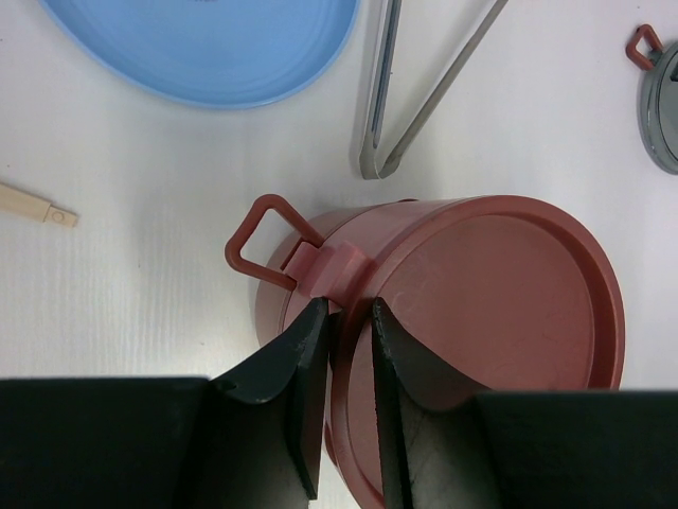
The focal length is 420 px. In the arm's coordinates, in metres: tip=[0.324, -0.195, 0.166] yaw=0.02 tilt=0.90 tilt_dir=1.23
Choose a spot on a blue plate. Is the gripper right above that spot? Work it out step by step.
Blue plate: at (210, 53)
Where the gripper would land: (347, 308)
Gap right in the image ≈ -0.032 m
Gap up in the image ≈ 0.143 m
Image right, in the arm's axes = (cos(yaw), sin(yaw)) = (cos(0.02), sin(0.02)) = (1.000, 0.020)
Image up, in the arm's axes = (-sin(yaw), cos(yaw)) = (-0.020, 1.000)
Move = gap right × image right + gap up × image up = -0.032 × (1.000, 0.020) + 0.143 × (-0.020, 1.000) = (-0.035, 0.142) m
Target = tip + move = (0.324, -0.195) + (-0.035, 0.142) = (0.289, -0.053) m
Length of the move = √((-0.035)² + 0.142²) = 0.146 m
Lined up (within 0.02 m)? 0.146 ≥ 0.02, so no
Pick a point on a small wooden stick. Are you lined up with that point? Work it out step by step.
Small wooden stick: at (17, 202)
Where the gripper would land: (347, 308)
Gap right in the image ≈ -0.138 m
Gap up in the image ≈ 0.047 m
Image right, in the arm's axes = (cos(yaw), sin(yaw)) = (cos(0.02), sin(0.02)) = (1.000, 0.020)
Image up, in the arm's axes = (-sin(yaw), cos(yaw)) = (-0.020, 1.000)
Move = gap right × image right + gap up × image up = -0.138 × (1.000, 0.020) + 0.047 × (-0.020, 1.000) = (-0.139, 0.044) m
Target = tip + move = (0.324, -0.195) + (-0.139, 0.044) = (0.185, -0.151) m
Length of the move = √((-0.139)² + 0.044²) = 0.146 m
Lined up (within 0.02 m)? 0.146 ≥ 0.02, so no
